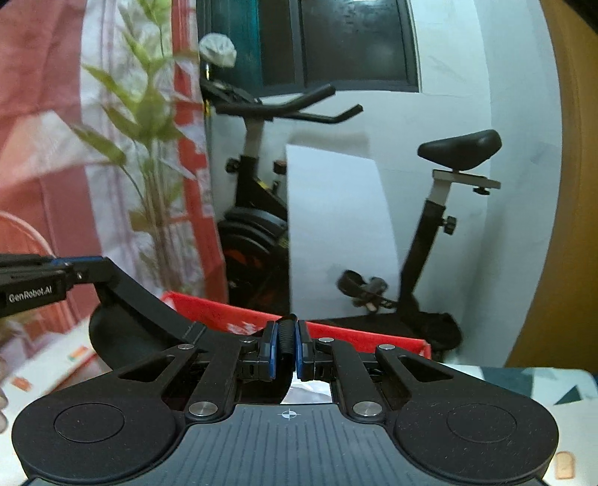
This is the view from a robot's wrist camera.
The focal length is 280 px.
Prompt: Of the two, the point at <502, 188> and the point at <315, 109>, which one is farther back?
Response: the point at <315, 109>

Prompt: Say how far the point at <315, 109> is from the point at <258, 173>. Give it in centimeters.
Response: 36.3 cm

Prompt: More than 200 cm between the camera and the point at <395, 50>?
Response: no

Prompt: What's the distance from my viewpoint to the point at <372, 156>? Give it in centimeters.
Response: 93.3 cm

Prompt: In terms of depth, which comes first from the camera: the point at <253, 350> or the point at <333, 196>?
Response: the point at <253, 350>

